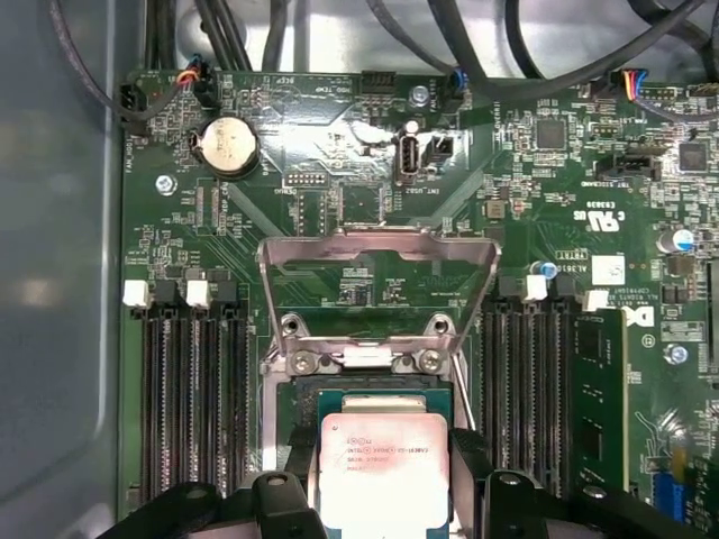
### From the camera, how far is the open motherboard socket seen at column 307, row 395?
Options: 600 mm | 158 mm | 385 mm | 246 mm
158 mm

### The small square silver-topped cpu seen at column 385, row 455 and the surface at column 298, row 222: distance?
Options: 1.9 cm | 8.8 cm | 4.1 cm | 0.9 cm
8.8 cm

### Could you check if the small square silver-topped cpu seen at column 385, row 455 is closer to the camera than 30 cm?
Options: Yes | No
Yes

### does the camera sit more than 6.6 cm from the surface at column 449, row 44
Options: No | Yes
Yes

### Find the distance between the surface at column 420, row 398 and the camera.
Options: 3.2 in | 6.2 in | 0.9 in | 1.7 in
6.2 in

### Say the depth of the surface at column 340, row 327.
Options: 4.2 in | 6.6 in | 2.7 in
6.6 in

